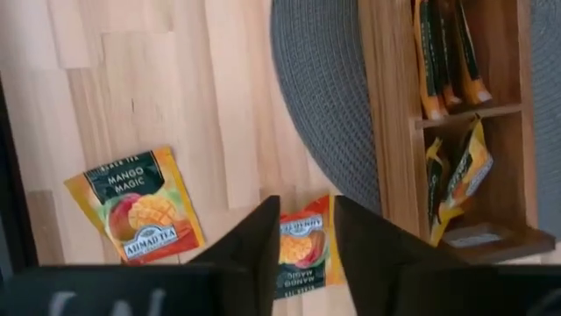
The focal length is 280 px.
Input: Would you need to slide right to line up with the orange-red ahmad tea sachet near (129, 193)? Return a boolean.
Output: false
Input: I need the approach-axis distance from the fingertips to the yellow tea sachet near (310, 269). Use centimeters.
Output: 7.1 centimeters
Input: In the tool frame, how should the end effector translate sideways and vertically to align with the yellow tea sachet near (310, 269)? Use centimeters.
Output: right by 1.0 centimeters and down by 8.9 centimeters
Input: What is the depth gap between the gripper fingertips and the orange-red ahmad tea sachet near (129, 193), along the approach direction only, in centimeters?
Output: 7.3 centimeters
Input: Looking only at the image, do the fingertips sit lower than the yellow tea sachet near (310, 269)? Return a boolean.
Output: false
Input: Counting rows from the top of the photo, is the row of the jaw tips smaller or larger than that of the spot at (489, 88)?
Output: larger
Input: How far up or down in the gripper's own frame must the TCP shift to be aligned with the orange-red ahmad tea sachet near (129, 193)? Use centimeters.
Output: down by 3.0 centimeters
